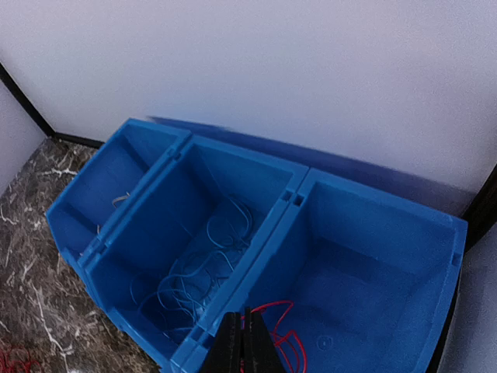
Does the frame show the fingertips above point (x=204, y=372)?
Yes
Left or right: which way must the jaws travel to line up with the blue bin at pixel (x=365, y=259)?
Right
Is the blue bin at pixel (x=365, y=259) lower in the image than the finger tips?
No
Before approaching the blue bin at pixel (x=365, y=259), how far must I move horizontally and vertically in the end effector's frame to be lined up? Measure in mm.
141 millimeters to the right and 106 millimeters down
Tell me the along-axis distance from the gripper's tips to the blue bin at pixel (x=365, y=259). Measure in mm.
151 millimeters
